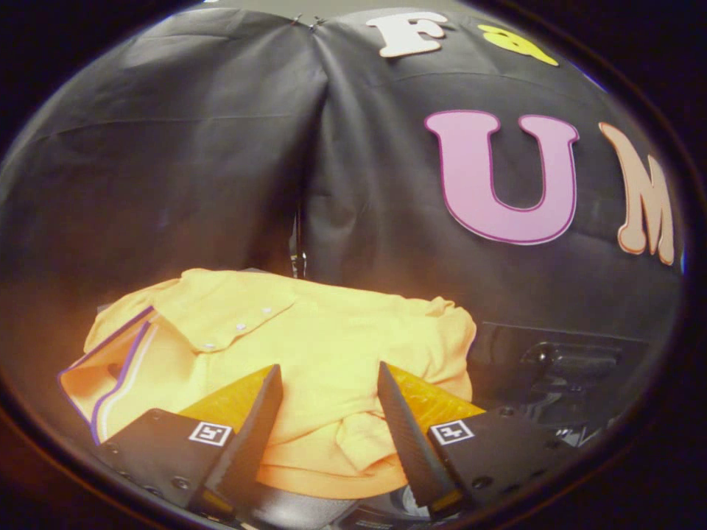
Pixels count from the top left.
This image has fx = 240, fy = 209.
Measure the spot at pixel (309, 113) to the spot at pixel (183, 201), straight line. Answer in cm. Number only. 34
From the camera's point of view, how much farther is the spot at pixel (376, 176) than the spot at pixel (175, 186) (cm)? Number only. 13
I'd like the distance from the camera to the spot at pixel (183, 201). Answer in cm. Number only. 37
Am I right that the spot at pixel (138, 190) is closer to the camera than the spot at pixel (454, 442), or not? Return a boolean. false
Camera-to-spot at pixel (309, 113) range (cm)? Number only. 43
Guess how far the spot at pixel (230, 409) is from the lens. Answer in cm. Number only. 8
